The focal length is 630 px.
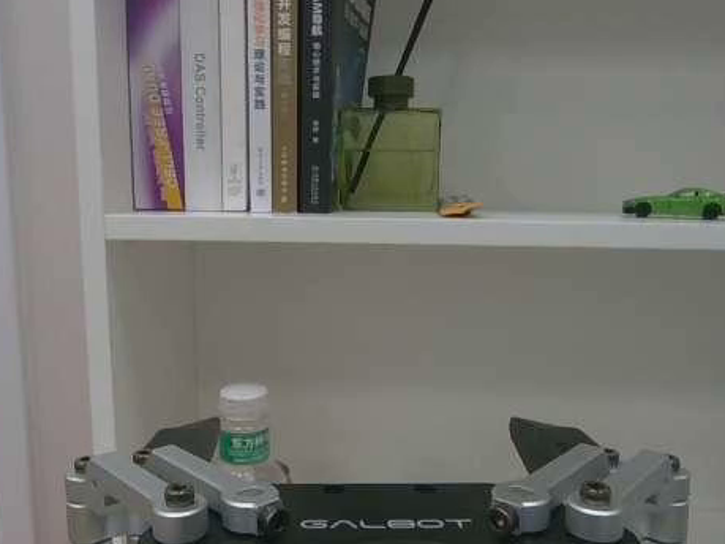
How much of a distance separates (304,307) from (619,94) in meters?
0.404

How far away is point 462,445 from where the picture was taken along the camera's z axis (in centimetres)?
71.8

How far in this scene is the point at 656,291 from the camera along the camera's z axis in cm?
69.3

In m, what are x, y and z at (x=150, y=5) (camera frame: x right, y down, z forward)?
(-0.164, -0.206, 0.476)

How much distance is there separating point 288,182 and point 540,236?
19.5 cm

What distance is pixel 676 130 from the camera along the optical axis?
26.27 inches

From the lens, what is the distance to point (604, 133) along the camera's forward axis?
0.668m

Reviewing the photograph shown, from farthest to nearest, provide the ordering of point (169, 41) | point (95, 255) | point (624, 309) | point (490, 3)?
point (624, 309) → point (490, 3) → point (169, 41) → point (95, 255)

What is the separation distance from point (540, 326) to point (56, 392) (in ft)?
1.865

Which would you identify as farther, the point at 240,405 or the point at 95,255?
the point at 240,405

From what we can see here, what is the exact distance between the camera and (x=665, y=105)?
0.663m

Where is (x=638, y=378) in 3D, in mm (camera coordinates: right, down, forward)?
(310, 120, 708)

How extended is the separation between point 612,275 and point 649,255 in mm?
45

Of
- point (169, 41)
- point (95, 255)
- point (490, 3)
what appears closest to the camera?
point (95, 255)

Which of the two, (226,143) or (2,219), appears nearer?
(226,143)

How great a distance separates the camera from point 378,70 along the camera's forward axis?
25.86 inches

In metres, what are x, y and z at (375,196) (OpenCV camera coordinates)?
(0.011, -0.066, 0.552)

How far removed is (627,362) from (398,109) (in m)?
0.395

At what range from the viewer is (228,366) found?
70.2 cm

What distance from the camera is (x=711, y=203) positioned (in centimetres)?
49.4

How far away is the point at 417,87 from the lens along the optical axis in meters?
0.660

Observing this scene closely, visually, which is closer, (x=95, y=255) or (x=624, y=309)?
(x=95, y=255)

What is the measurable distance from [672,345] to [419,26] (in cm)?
44.5
